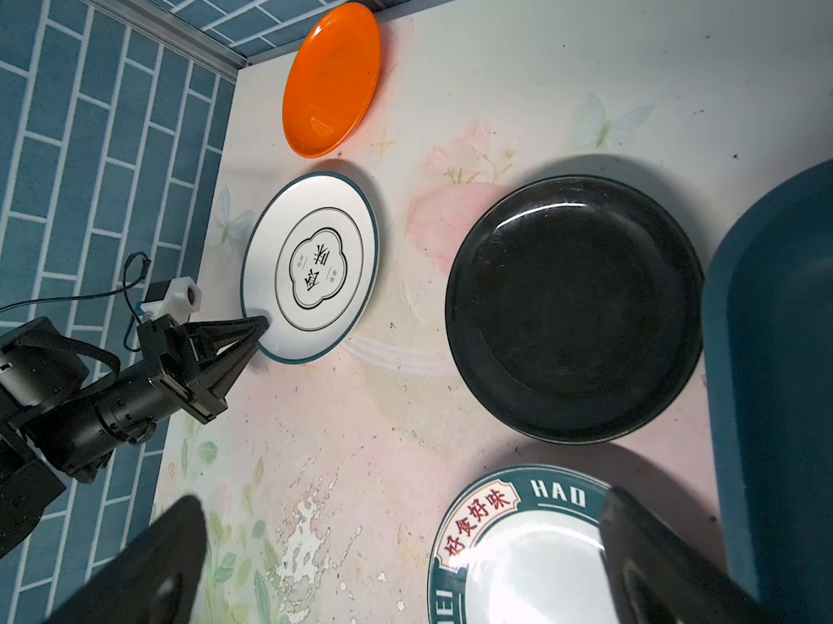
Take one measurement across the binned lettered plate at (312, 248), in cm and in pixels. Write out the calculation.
True span: about 18.5 cm
Edge pixels: (282, 361), (336, 173)
Span in the image = sqrt((336 - 282)^2 + (361 - 173)^2) = 196 px
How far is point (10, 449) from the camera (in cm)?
31.2
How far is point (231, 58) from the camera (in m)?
0.618
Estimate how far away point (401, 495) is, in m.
0.321
